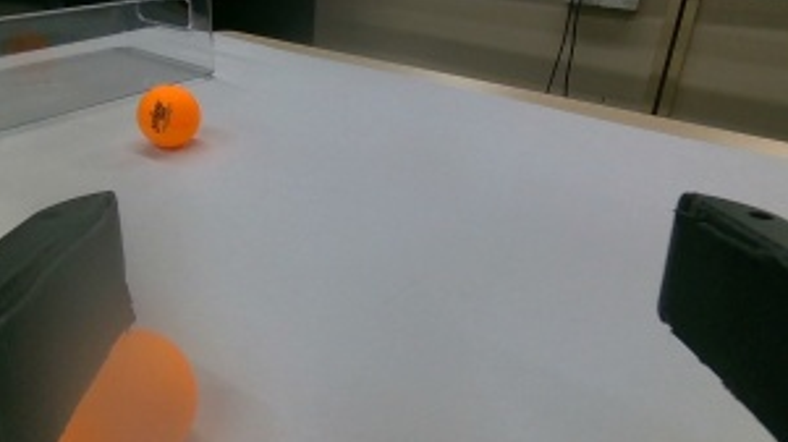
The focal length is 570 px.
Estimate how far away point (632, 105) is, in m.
1.469
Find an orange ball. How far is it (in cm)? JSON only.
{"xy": [168, 111], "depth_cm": 35.2}
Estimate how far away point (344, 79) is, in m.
0.512
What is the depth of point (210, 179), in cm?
33.2
